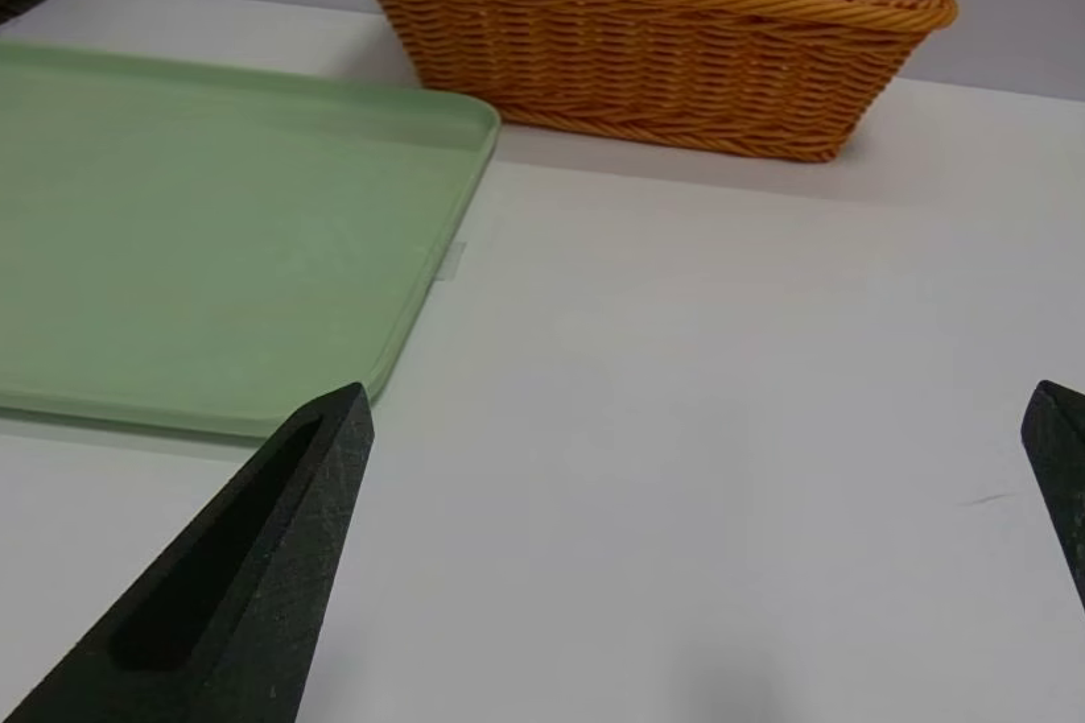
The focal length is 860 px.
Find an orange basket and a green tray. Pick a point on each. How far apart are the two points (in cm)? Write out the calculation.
Orange basket: pixel (734, 61), depth: about 40.5 cm
Green tray: pixel (123, 239), depth: about 33.2 cm
Gap across the image: about 26.8 cm
Depth gap = 40.5 - 33.2 = 7.3 cm
Distance = sqrt(gap across the image^2 + depth gap^2) = sqrt(26.8^2 + 7.3^2) = 27.8 cm
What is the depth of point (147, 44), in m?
0.49
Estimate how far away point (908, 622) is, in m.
0.23
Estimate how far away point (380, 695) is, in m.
0.20
